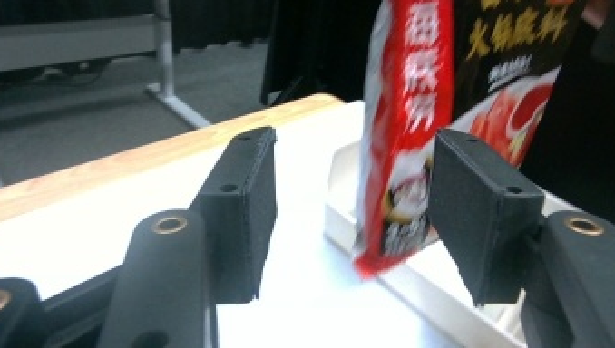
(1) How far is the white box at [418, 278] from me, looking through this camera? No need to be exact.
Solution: 31 centimeters
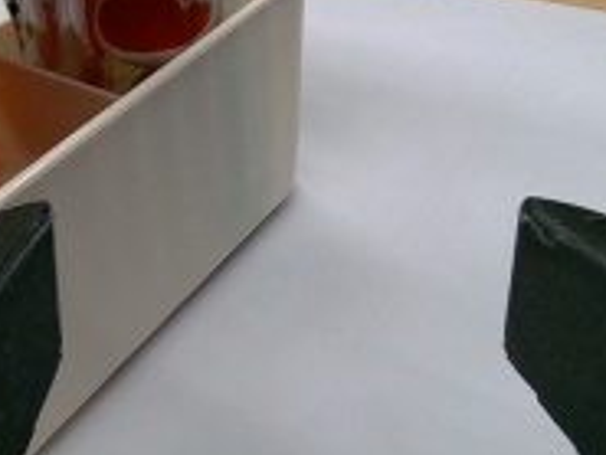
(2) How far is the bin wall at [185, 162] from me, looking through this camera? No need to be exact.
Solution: 19 centimeters
